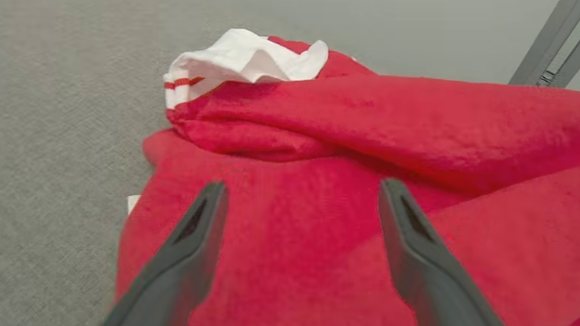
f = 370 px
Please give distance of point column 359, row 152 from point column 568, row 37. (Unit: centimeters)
Roughly 42.8 centimeters.
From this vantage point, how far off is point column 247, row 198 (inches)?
Roughly 6.8 inches.
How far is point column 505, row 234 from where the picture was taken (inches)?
Roughly 6.4 inches.
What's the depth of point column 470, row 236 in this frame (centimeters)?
Roughly 16.2 centimeters.
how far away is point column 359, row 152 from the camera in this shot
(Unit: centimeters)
Roughly 20.2 centimeters.
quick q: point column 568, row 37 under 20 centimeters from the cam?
No.
